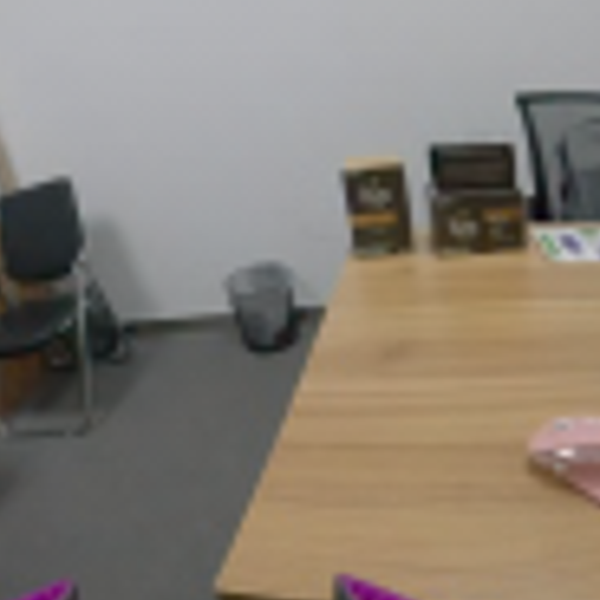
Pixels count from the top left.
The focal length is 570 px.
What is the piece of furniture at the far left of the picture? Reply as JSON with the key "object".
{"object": "chair"}

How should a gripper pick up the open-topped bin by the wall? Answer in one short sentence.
Grip it gently by the rim and keep it upright so nothing spills out.

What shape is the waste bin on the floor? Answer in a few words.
Round, tapering towards the bottom

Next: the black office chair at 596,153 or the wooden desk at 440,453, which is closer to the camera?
wooden desk

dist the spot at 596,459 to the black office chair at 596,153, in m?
1.29

